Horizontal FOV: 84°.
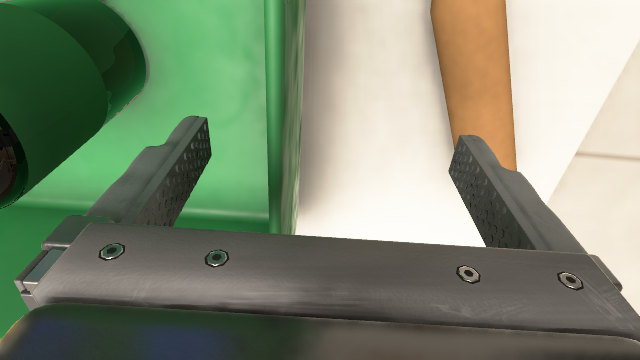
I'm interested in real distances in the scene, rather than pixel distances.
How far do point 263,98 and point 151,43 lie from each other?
0.238 feet

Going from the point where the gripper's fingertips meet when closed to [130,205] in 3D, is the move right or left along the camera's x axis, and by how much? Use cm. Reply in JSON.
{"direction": "left", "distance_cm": 6.0}

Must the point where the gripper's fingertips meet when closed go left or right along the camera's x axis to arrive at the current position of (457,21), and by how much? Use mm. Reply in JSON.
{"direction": "right", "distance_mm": 62}

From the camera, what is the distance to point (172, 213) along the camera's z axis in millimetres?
125

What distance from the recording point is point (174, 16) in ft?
0.673

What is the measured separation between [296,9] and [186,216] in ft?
0.656

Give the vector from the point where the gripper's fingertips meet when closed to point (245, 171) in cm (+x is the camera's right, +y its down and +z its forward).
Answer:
(-6.1, 1.0, 10.2)

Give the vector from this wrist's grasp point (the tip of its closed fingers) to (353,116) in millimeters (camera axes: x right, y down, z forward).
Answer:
(17, -27, 80)

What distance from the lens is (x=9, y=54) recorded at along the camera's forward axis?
0.438 feet

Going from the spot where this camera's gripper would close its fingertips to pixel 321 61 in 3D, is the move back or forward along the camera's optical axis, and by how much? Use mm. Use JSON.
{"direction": "forward", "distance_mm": 60}

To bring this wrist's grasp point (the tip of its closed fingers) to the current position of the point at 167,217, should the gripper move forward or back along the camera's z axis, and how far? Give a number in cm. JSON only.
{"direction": "back", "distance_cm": 4.2}

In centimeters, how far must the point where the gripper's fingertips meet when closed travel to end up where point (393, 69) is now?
9.1

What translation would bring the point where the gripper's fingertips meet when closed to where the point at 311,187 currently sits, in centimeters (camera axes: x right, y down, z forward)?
(-1.2, 2.2, 11.6)

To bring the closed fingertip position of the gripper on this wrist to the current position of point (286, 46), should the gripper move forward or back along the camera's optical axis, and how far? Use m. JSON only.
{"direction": "back", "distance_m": 0.048}

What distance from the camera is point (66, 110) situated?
0.151 metres

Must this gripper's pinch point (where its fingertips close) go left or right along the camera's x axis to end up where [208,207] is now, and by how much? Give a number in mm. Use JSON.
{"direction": "left", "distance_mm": 95}

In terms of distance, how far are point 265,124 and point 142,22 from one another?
9.2 centimetres

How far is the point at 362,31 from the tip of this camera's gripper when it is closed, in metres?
0.089

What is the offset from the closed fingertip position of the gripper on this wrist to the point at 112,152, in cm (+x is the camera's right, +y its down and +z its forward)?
(-15.6, -0.4, 9.6)

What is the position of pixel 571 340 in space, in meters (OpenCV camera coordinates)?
(0.043, 0.027, 0.061)
